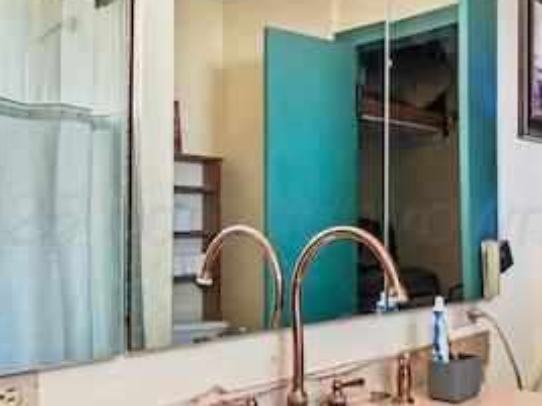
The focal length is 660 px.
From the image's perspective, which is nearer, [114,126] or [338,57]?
[114,126]

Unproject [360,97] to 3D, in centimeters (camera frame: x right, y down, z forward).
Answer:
(21, -24, 151)

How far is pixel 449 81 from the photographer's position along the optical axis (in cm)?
168

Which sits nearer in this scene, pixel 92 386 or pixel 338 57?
pixel 92 386

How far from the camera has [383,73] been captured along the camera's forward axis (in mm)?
1553

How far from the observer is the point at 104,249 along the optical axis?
41.3 inches

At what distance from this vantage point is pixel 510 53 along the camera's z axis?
1.84 meters

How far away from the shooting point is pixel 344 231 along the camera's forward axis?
1279mm

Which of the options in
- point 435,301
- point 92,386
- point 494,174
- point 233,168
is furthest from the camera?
point 494,174

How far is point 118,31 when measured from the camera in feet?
3.56

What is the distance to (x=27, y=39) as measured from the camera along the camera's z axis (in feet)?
3.22

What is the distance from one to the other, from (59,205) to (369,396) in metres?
0.78

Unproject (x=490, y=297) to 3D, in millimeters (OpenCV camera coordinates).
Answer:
(612, 265, 1754)

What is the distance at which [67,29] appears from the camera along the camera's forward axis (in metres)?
1.03

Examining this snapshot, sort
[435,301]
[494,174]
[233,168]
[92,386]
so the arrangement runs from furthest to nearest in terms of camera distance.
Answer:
1. [494,174]
2. [435,301]
3. [233,168]
4. [92,386]

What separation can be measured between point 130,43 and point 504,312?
1.27 meters

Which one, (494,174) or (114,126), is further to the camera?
(494,174)

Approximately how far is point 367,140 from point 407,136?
0.49ft

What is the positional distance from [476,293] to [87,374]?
3.53ft

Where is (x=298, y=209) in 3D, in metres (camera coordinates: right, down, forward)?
(0.06, 0.01, 1.35)

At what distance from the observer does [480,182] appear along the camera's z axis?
1.72 metres

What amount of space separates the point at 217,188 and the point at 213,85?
0.18m

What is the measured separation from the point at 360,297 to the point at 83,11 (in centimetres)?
78
